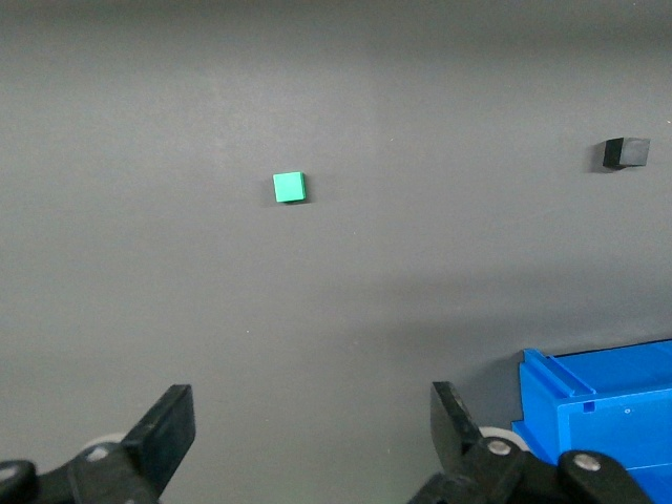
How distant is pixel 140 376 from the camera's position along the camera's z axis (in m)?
0.60

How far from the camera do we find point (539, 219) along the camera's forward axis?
1.847 ft

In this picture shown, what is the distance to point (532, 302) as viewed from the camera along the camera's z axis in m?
0.58

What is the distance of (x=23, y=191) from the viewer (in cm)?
55.8

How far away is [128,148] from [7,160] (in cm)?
16.7

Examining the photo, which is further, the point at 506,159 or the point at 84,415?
the point at 84,415

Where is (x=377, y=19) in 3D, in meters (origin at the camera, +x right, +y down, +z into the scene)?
(0.049, -0.305, 0.519)

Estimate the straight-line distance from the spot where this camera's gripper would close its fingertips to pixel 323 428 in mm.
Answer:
497

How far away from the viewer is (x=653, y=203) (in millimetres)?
559

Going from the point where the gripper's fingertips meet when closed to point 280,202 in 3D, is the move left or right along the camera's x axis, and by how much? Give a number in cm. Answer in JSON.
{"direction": "left", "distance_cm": 7.0}

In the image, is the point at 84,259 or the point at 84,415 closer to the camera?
the point at 84,259

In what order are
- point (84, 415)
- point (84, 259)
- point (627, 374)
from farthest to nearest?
1. point (84, 415)
2. point (84, 259)
3. point (627, 374)

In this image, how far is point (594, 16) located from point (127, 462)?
66.9 cm

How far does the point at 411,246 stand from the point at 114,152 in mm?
425

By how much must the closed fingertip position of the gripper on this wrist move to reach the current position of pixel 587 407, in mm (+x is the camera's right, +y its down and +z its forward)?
(292, 110, 294)

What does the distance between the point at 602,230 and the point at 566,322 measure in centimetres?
14.0

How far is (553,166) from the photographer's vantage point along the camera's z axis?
0.55 m

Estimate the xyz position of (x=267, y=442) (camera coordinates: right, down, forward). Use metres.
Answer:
(-0.111, 0.286, 0.623)

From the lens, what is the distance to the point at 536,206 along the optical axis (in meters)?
0.56

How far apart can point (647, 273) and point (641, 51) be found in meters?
0.30

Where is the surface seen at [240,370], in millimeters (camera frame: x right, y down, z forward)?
(-146, 169, 603)

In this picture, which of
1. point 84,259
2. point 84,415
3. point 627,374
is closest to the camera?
point 627,374

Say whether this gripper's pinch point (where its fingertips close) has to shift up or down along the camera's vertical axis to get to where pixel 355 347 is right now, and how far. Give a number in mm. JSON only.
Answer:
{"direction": "down", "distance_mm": 70}

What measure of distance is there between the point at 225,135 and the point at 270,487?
0.54 meters

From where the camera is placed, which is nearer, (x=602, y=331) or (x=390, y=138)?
(x=390, y=138)

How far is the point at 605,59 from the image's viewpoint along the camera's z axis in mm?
527

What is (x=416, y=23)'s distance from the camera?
520 millimetres
